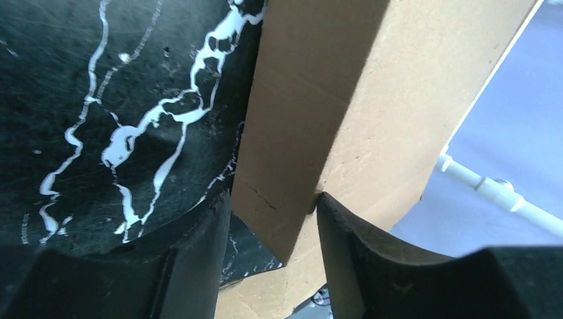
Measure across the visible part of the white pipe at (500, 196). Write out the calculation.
True size ~ 4.5 cm
Opposite edges: (496, 204), (509, 183)
Apparent size = sqrt((509 - 496)**2 + (204 - 183)**2) = 25 px
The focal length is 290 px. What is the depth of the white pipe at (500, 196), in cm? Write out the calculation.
Distance = focal length * true size / apparent size = 290 * 4.5 / 25 = 52.2 cm
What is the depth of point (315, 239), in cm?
17.4
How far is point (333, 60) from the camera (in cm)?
11.5
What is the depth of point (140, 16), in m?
0.102
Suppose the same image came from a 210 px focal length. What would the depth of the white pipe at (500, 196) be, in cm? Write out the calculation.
Distance = focal length * true size / apparent size = 210 * 4.5 / 25 = 37.8 cm
